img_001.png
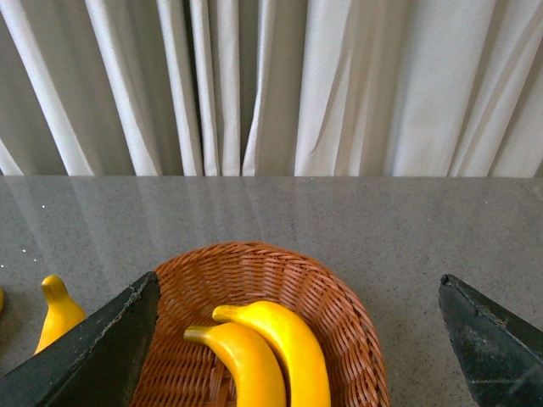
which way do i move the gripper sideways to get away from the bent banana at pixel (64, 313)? right
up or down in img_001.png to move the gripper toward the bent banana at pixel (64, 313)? down
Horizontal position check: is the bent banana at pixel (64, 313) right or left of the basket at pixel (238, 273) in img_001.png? left
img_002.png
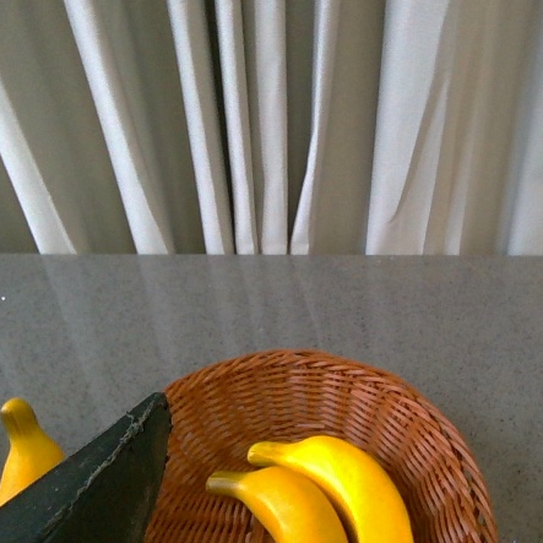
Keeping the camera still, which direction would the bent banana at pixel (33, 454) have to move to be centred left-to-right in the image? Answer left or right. right
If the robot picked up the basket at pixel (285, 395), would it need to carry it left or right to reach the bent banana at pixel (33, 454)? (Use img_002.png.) left
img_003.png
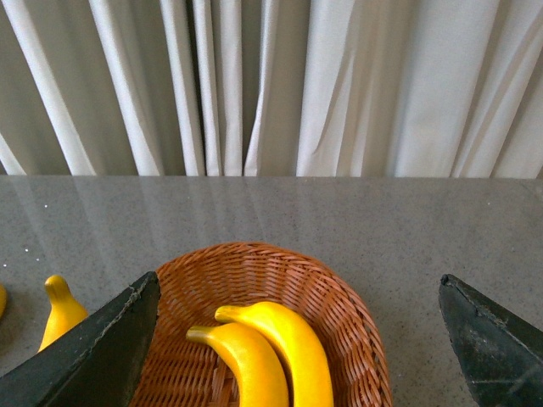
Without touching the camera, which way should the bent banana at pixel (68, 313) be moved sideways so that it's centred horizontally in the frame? right
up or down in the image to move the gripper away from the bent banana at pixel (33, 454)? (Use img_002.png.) up
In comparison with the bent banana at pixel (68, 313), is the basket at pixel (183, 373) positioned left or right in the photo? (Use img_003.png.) right
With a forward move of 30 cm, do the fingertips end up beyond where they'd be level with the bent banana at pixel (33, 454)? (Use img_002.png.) Yes.
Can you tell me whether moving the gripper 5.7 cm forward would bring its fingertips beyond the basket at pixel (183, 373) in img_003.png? No.
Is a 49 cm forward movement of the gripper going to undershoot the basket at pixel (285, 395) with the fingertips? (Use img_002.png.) No.
